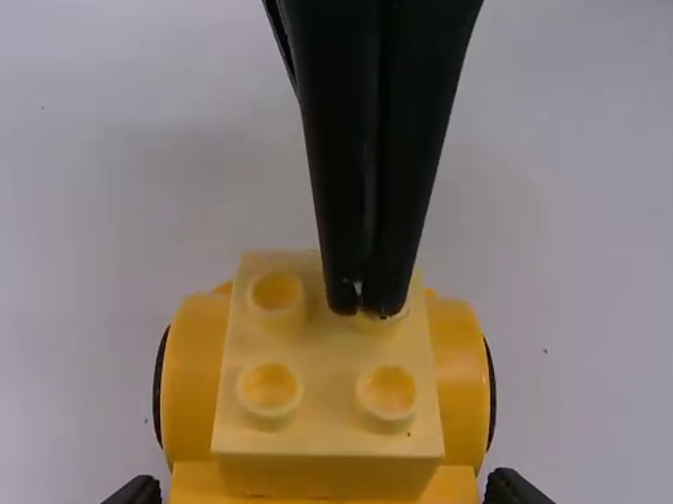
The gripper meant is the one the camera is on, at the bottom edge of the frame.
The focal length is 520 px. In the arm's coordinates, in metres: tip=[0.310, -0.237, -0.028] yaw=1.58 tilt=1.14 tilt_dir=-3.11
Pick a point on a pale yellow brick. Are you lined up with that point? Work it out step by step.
Pale yellow brick: at (329, 408)
Going straight down, the gripper lands at: (322, 501)
Offset right in the image ≈ 0.003 m
Offset up in the image ≈ 0.002 m
Image right, in the arm's axes = (cos(yaw), sin(yaw)) = (cos(1.58), sin(1.58)) = (-0.009, 1.000)
Image up, in the arm's axes = (-sin(yaw), cos(yaw)) = (-1.000, -0.009)
Move = offset right × image right + offset up × image up = 0.003 × (-0.009, 1.000) + 0.002 × (-1.000, -0.009) = (-0.002, 0.003) m
New position = tip + move = (0.310, -0.237) + (-0.002, 0.003) = (0.308, -0.234) m
Distance to move = √((-0.002)² + 0.003²) = 0.004 m
Lined up (within 0.02 m)? 0.004 < 0.02, so yes
